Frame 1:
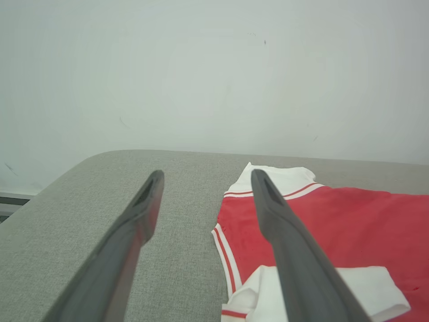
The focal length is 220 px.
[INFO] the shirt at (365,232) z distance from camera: 0.28 metres
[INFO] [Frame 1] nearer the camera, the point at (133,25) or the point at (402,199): the point at (402,199)
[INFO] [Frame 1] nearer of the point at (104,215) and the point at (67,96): the point at (104,215)
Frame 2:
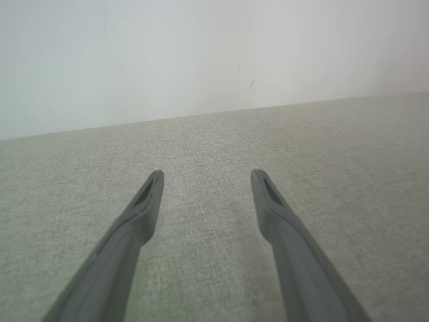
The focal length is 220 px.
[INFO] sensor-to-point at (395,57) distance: 0.56 metres
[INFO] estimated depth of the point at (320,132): 0.23 metres
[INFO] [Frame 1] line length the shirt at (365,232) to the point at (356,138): 0.48 metres
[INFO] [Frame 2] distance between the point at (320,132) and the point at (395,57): 0.55 metres
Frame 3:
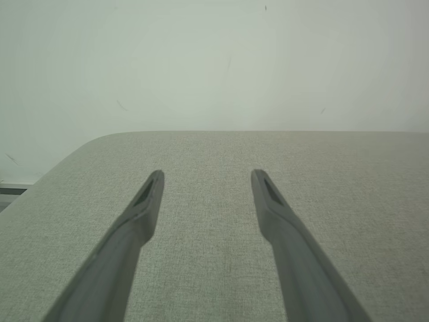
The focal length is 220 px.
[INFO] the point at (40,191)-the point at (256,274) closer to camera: the point at (256,274)
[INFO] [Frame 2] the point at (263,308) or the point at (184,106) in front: the point at (263,308)
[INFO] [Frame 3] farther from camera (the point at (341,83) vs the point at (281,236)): the point at (341,83)
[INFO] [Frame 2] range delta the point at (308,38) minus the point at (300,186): 0.33 metres
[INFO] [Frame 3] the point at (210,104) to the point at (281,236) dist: 0.60 metres
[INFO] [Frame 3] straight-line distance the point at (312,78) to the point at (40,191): 0.67 metres
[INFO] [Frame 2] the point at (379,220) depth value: 0.13 metres
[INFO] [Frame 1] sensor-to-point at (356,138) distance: 0.67 metres
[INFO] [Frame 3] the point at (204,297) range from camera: 0.18 metres
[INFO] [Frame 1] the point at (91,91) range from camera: 0.64 metres
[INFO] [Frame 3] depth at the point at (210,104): 0.65 metres
